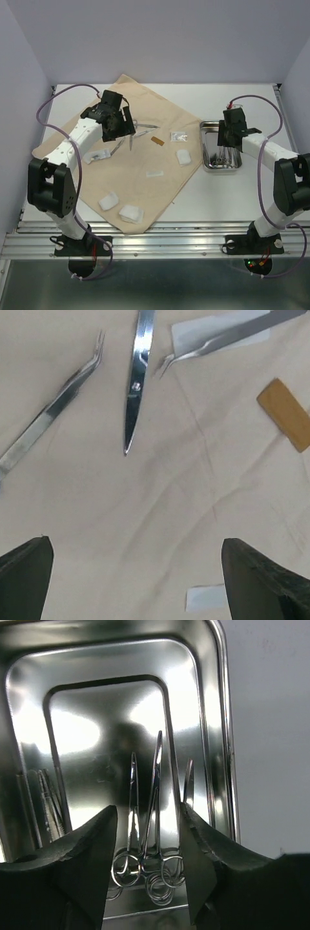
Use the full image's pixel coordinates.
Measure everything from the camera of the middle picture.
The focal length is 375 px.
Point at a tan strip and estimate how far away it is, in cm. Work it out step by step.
Location: (287, 415)
Edge pixels: (277, 425), (300, 405)
Span in pixels = √((300 − 277)² + (425 − 405)²) = 30 px
Physical span ≈ 2.2 cm
Distance = focal length × physical span / span in pixels = 375 × 2.2 / 30 = 27.5 cm
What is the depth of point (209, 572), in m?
0.309
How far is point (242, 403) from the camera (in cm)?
26.6
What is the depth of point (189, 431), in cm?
26.4
